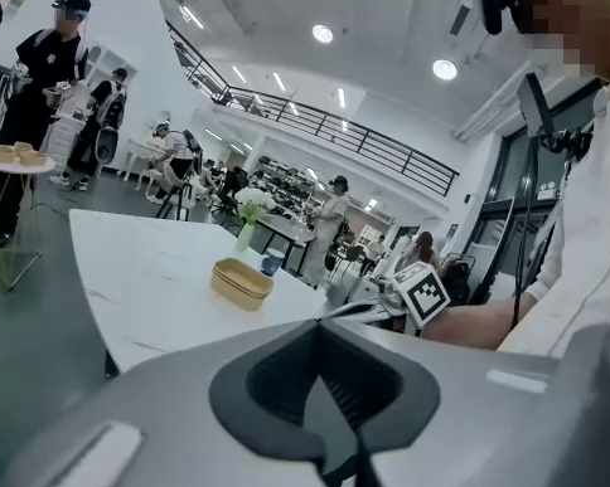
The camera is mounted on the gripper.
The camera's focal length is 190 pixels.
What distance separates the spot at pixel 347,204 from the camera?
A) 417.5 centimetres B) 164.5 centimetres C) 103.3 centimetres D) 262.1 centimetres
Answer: D
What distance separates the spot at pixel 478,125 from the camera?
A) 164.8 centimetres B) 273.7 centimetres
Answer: B
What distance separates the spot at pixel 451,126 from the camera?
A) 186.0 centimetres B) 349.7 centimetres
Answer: B
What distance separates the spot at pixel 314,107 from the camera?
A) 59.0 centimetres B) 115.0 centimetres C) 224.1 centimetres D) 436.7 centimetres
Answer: D
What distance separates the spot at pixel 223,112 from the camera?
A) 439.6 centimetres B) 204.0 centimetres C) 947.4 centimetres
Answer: A
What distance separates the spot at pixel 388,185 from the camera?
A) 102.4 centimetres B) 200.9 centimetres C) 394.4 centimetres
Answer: C
